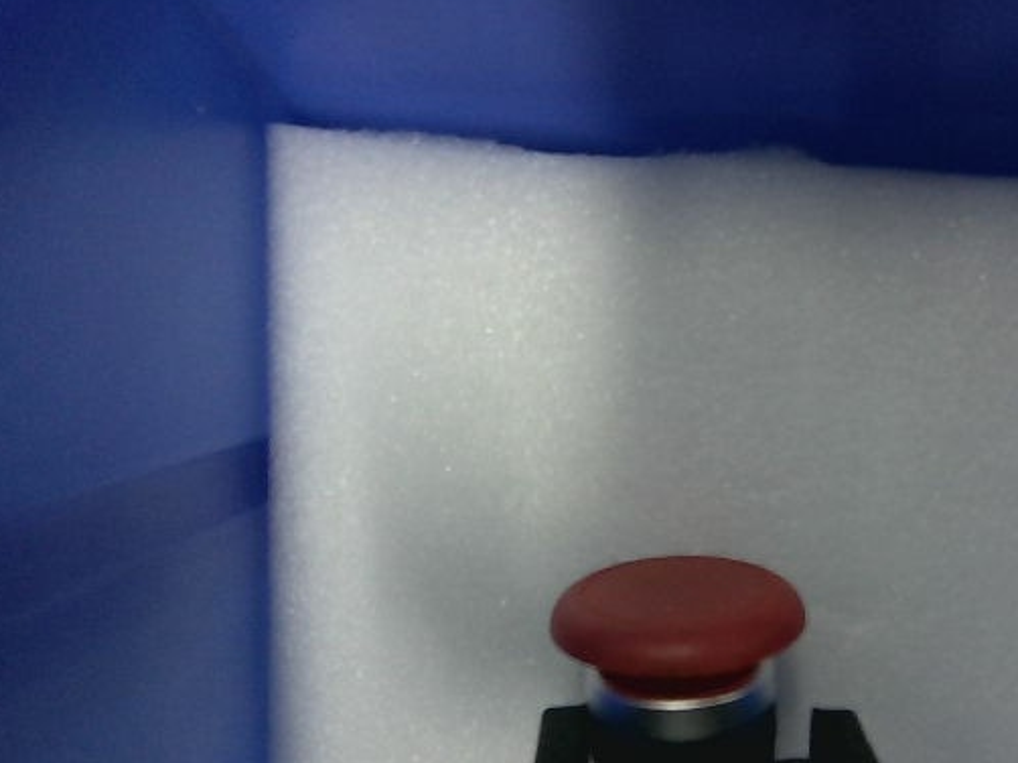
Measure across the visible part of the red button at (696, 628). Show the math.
Actual size ≈ 4.1 cm
Opposite edges: (552, 628), (802, 628)
Size in pixels = 802 − 552 = 250 px
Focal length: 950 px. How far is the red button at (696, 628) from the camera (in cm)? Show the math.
Distance = focal length × actual size / size in pixels = 950 × 4.1 / 250 = 15.6 cm
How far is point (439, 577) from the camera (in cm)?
19.5
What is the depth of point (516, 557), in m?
0.194
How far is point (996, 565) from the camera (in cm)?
19.3
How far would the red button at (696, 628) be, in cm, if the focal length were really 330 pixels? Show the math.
Distance = focal length × actual size / size in pixels = 330 × 4.1 / 250 = 5.4 cm
